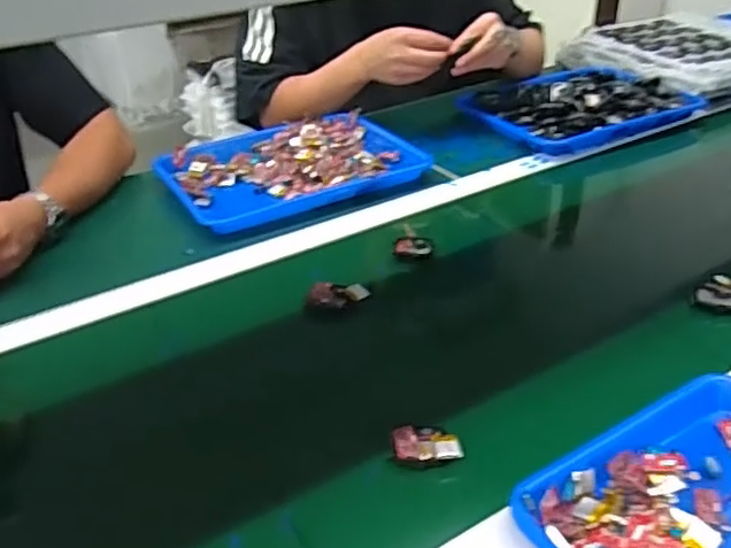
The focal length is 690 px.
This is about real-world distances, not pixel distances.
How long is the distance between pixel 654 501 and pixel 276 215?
556 millimetres

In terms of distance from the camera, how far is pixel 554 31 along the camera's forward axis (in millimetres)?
2012

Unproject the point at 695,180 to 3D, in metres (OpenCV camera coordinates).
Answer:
(0.834, -0.234, 1.765)

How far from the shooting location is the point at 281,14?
1.114 meters

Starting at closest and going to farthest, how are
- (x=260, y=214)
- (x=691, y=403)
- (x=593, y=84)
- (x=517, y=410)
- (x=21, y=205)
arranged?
(x=691, y=403)
(x=517, y=410)
(x=21, y=205)
(x=260, y=214)
(x=593, y=84)

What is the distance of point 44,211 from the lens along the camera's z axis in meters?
0.785

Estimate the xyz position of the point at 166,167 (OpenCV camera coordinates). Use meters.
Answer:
(-0.276, -0.148, 0.962)

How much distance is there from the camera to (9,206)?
0.727 metres

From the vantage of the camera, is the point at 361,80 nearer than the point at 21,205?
No

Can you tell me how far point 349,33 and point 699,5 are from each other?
1.366 metres

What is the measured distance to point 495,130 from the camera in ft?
3.407

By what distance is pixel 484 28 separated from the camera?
0.997 meters

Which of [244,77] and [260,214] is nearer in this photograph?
[260,214]

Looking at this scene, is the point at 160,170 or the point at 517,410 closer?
the point at 517,410

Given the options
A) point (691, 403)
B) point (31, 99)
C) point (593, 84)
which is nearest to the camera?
point (691, 403)

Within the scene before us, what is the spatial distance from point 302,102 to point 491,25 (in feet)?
0.990

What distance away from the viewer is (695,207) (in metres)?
1.777

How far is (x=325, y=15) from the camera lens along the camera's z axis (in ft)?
3.730

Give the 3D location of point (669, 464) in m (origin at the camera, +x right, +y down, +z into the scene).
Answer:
(0.220, 0.138, 0.500)

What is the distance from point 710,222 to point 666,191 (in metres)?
0.167

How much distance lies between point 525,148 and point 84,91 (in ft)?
2.187

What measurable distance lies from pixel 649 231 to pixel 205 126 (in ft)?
4.658

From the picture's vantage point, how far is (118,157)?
37.39 inches
